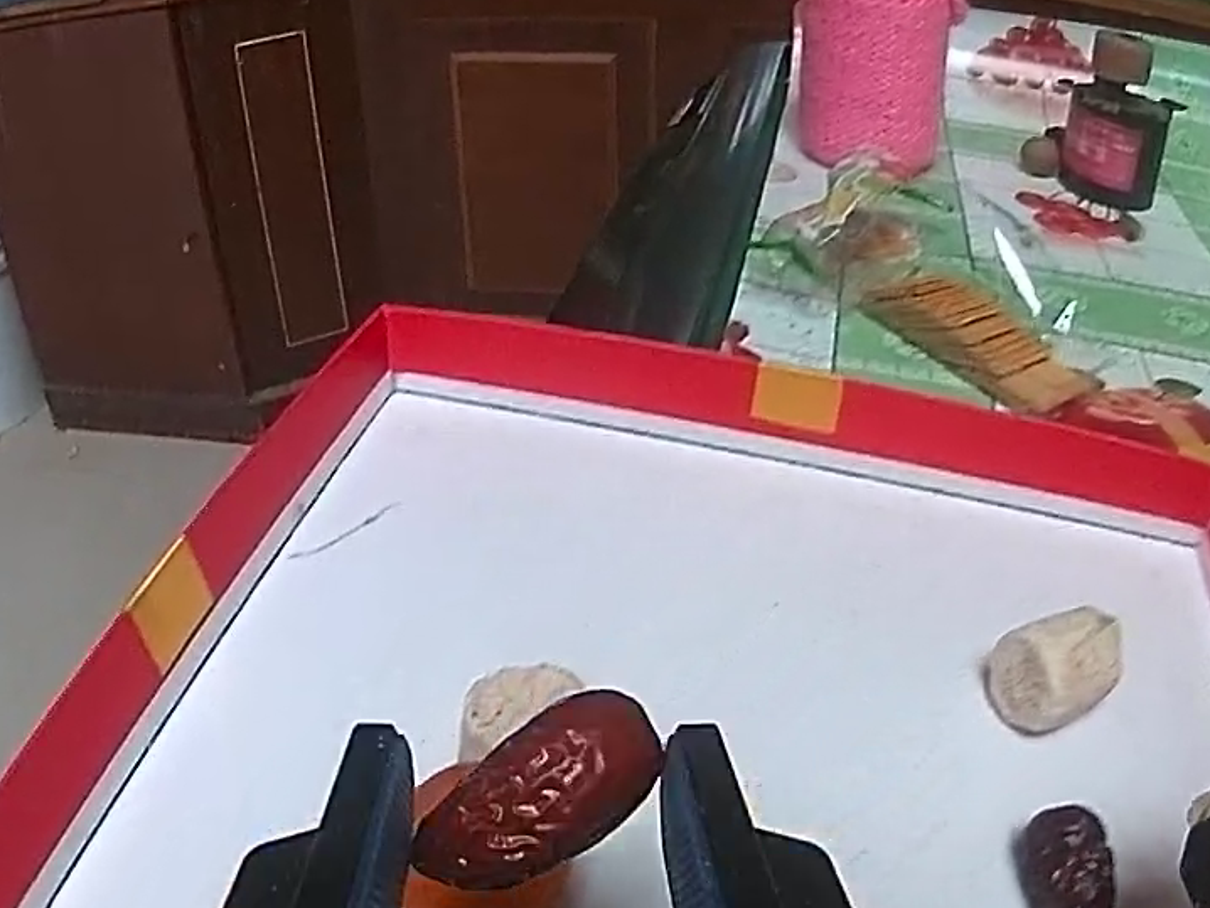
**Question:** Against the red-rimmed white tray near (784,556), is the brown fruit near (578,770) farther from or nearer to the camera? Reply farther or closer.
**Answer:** closer

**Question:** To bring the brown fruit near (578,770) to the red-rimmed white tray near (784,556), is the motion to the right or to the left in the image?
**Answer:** right

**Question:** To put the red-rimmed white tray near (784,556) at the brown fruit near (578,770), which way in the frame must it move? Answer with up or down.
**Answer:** down

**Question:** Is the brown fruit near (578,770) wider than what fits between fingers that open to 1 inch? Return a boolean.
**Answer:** false

